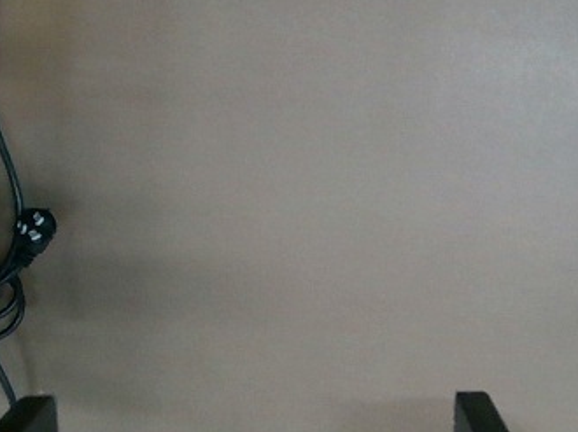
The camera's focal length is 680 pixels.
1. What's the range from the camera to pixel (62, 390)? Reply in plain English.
Pixel (62, 390) lies at roughly 25.6in from the camera.
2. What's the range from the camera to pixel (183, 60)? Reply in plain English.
Pixel (183, 60) lies at roughly 23.3in from the camera.
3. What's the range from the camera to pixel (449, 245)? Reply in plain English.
Pixel (449, 245) lies at roughly 23.5in from the camera.
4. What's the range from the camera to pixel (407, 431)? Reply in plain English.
Pixel (407, 431) lies at roughly 24.7in from the camera.
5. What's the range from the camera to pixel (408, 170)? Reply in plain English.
Pixel (408, 170) lies at roughly 23.3in from the camera.
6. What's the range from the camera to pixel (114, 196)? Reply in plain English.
Pixel (114, 196) lies at roughly 24.3in from the camera.
